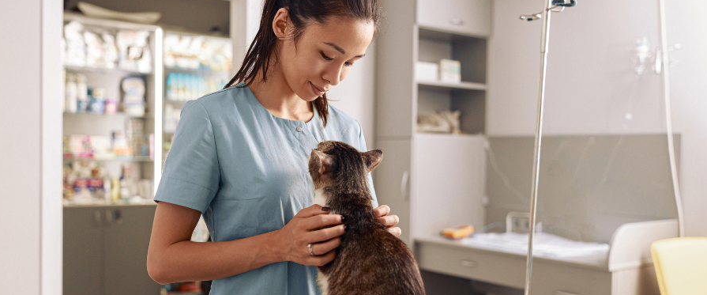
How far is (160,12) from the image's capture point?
4254mm

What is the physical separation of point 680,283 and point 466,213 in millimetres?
1438

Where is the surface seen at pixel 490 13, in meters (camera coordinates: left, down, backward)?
(-0.92, -0.89, -3.42)

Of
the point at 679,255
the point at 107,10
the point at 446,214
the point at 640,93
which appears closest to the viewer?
the point at 679,255

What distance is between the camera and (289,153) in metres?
0.91

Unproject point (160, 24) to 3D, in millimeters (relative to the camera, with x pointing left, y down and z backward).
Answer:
(1564, -994, -4152)

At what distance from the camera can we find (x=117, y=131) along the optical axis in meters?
3.83

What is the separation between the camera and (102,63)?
3.65 m

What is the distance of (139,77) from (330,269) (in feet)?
11.5

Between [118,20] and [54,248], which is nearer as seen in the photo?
[54,248]

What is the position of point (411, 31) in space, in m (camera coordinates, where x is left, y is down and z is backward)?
(-0.35, -0.70, -3.07)

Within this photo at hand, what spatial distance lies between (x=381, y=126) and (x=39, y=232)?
1.96 meters

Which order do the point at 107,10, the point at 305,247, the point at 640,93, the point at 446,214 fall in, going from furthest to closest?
the point at 107,10, the point at 446,214, the point at 640,93, the point at 305,247

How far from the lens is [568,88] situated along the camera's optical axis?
116 inches

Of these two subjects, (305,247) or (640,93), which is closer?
(305,247)

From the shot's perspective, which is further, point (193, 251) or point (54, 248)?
point (54, 248)

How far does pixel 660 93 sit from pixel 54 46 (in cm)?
293

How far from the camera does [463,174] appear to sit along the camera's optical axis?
10.9 ft

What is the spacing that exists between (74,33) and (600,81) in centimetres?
336

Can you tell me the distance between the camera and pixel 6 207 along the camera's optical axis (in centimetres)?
228

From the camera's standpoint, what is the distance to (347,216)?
85 cm

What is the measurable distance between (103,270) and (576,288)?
2.97 m

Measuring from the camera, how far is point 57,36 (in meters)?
2.39
